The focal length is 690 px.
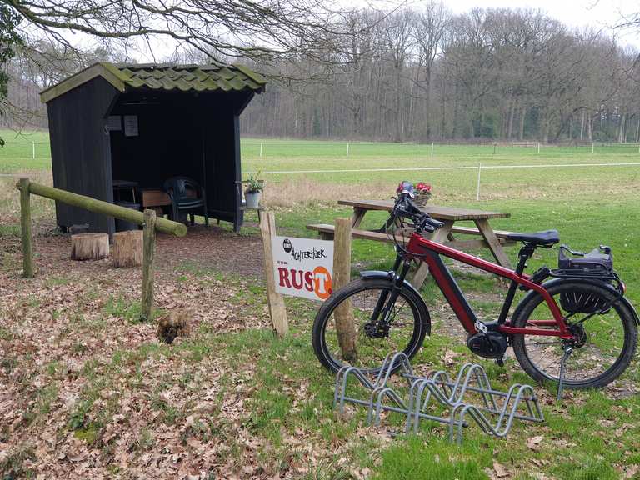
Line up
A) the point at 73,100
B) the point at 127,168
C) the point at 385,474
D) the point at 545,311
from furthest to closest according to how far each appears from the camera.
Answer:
the point at 127,168, the point at 73,100, the point at 545,311, the point at 385,474

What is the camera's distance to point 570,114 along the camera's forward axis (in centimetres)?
7662

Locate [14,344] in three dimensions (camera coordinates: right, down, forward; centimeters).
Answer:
(-257, 88, 581)

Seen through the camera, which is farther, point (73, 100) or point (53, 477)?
point (73, 100)

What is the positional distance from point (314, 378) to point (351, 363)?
0.34 metres

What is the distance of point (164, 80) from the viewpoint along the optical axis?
10.2m

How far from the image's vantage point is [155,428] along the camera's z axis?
4.39 metres

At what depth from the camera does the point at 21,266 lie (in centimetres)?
901

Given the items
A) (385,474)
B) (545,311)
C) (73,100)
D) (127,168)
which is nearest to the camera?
(385,474)

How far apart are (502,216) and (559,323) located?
3.14 metres

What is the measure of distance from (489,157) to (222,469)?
4511 centimetres

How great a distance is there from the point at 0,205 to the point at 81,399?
11623mm

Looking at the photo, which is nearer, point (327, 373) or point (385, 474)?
point (385, 474)

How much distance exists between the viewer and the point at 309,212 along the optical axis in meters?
15.0

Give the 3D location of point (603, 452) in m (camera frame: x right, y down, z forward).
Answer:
(1.56, 1.17, 3.80)

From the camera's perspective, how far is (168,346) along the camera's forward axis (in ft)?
18.5

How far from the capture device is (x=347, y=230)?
496 cm

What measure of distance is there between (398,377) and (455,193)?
49.7ft

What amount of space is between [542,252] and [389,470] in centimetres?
689

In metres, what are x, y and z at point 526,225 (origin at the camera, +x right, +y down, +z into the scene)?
(3.92, -0.28, 13.12)

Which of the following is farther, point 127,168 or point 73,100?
point 127,168

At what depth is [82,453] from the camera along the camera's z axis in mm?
4289

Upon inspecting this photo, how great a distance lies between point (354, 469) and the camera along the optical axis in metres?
3.74
